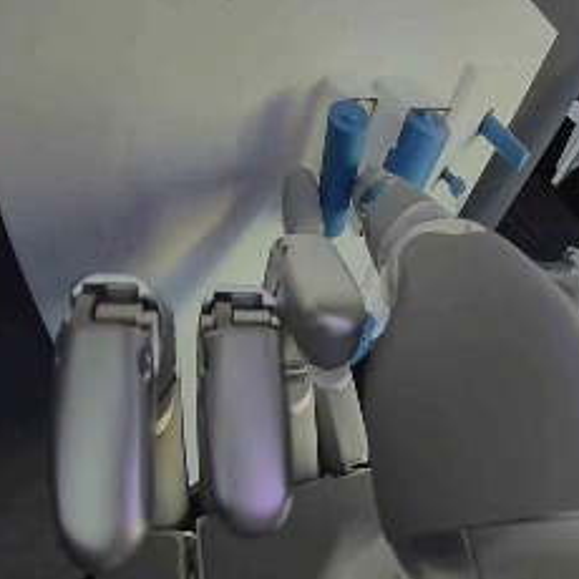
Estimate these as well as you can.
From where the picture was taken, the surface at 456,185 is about 22.1cm away.
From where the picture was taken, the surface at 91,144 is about 8.3cm away.
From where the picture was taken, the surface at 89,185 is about 9.0cm away.
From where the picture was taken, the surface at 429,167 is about 14.5cm away.
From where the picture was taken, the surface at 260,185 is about 13.6cm away.
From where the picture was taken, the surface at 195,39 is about 8.2cm away.
